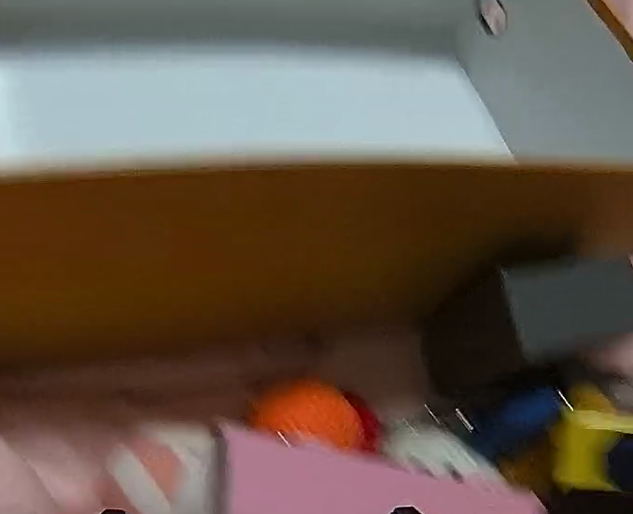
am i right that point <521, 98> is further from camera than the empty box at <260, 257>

Yep

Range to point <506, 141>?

Approx. 409 mm

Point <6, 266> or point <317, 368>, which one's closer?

Point <6, 266>

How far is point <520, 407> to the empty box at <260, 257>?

Approx. 116 mm

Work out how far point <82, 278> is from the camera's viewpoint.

Approx. 200 mm

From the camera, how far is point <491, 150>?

Approx. 403 mm

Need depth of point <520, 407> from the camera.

Approx. 254 mm

